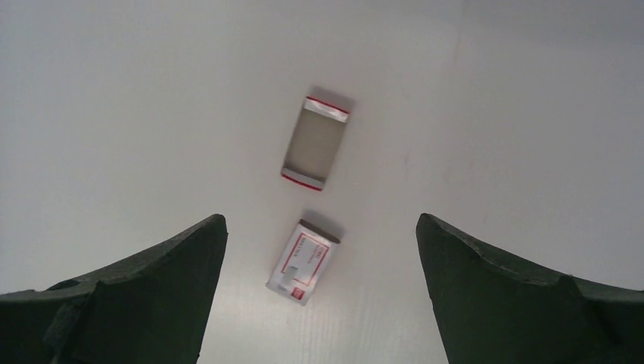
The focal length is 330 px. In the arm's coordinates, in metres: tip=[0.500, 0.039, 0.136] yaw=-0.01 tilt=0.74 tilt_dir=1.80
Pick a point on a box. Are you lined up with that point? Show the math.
Box: at (311, 246)
Spot straight below the gripper: (353, 176)
Error right in the picture ≈ -0.033 m
Error up in the picture ≈ -0.058 m
Picture right, in the arm's axes = (cos(yaw), sin(yaw)) = (cos(-0.01), sin(-0.01)) = (1.000, -0.010)
Picture up, in the arm's axes = (-sin(yaw), cos(yaw)) = (0.010, 1.000)
Move = error right × picture right + error up × picture up = -0.033 × (1.000, -0.010) + (-0.058) × (0.010, 1.000) = (-0.034, -0.058) m
Target = tip + move = (0.500, 0.039) + (-0.034, -0.058) = (0.466, -0.019) m
Distance to move = √((-0.034)² + (-0.058)²) = 0.067 m
Lined up (within 0.02 m)? 0.067 ≥ 0.02, so no
